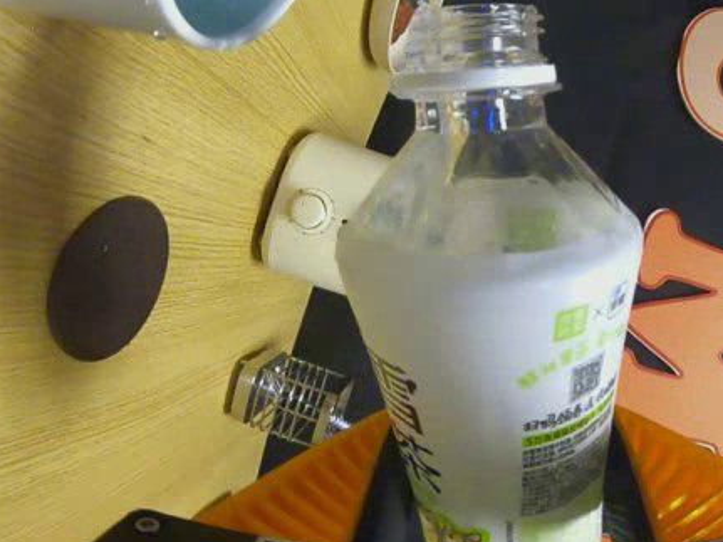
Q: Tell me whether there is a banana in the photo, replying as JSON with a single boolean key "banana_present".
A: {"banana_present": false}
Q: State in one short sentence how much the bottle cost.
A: The photo doesn't show what the bottle cost, so I can't tell.
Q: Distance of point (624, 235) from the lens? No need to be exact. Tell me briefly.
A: Point (624, 235) appears at a camera distance of 8 centimeters.
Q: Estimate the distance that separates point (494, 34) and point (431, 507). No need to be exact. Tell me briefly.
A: The straight-line distance between point (494, 34) and point (431, 507) is 12 centimeters.
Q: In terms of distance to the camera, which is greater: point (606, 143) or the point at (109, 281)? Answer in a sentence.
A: From the camera's viewpoint, the farther of point (606, 143) and the point at (109, 281) is point (606, 143).
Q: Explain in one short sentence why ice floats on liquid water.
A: Ice floats because water expands as it freezes, making ice less dense than liquid water.
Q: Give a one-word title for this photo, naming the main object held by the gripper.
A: Bottle
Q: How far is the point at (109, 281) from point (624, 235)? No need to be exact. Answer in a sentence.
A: distance from the point at (109, 281) to point (624, 235) is roughly 23 centimeters
